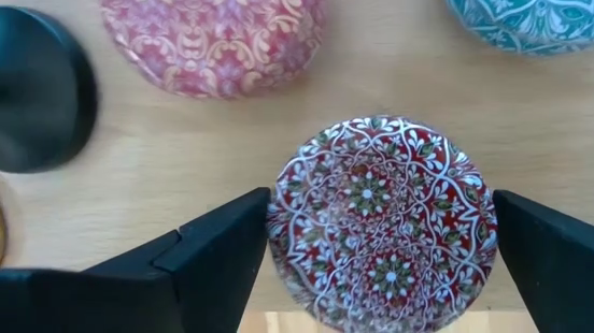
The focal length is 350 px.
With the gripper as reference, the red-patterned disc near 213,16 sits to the left.
